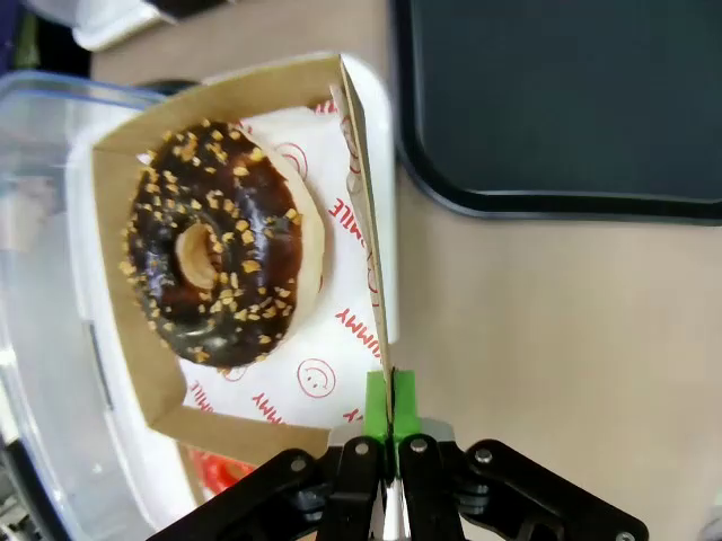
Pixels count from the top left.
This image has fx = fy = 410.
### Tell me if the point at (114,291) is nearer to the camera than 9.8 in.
yes

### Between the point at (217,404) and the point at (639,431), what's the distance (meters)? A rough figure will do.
~0.28 m

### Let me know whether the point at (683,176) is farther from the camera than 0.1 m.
yes

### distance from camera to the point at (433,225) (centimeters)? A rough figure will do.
~25 cm

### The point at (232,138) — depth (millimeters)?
~123 mm

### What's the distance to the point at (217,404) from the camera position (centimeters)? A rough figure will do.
~18 cm

